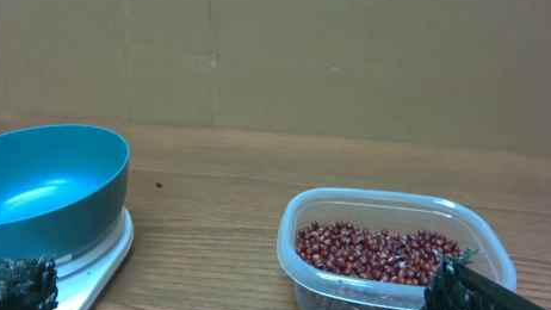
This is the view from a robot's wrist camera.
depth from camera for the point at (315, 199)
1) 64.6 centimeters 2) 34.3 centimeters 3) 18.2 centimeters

2

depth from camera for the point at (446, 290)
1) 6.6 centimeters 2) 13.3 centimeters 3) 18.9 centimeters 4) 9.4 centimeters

4

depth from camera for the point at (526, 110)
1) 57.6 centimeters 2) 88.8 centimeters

1

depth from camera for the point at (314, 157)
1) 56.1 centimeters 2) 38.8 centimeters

1

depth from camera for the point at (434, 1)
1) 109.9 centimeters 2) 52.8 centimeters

2

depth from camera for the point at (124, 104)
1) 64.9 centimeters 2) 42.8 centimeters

1

